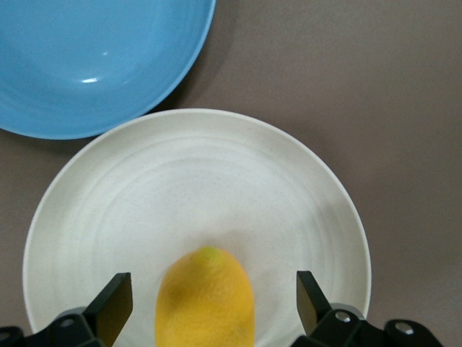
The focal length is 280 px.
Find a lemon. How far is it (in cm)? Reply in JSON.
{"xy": [206, 303], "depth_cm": 15.3}
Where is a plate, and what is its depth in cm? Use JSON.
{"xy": [178, 181], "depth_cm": 19.6}
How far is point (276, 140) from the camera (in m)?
0.175
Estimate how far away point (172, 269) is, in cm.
17.1
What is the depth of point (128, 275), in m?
0.146
